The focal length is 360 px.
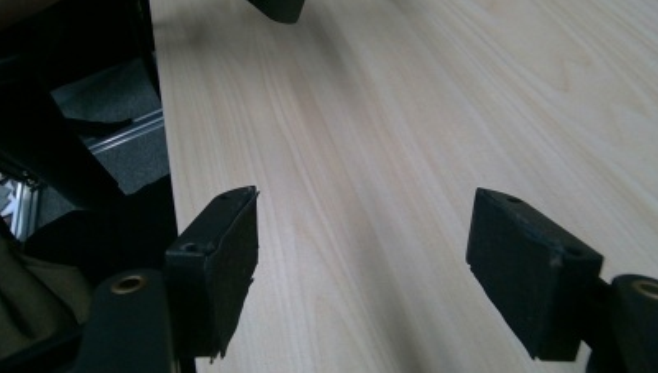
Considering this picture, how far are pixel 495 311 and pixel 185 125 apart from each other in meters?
0.223

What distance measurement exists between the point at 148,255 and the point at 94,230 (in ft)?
0.213

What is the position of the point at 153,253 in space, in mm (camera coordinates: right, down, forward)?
(-159, 61, 323)

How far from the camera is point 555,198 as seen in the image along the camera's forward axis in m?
0.173

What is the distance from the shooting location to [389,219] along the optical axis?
18.8 cm

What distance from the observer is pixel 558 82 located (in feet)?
0.662

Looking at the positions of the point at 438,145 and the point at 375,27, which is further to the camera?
the point at 375,27

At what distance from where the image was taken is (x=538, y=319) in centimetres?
7.2

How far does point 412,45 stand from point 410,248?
142 mm

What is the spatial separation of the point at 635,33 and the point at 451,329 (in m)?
0.201

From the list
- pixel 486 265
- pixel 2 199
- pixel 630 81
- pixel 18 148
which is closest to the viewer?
pixel 486 265

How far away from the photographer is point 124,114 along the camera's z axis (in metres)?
1.241

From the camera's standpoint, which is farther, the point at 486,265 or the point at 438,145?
the point at 438,145

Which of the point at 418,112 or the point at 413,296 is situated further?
the point at 418,112

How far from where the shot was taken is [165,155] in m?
1.128

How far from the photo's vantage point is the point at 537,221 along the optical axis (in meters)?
0.079

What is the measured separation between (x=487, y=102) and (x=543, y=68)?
0.040 metres

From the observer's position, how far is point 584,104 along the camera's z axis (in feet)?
0.631

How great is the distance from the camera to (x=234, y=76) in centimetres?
26.6

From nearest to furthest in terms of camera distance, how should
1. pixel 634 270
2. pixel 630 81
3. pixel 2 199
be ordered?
pixel 634 270 → pixel 630 81 → pixel 2 199

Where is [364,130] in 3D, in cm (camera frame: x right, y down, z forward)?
(2.1, -3.4, 21.7)

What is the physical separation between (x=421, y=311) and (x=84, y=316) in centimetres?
26.3

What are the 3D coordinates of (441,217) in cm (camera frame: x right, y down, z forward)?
(5.7, 1.6, 18.2)
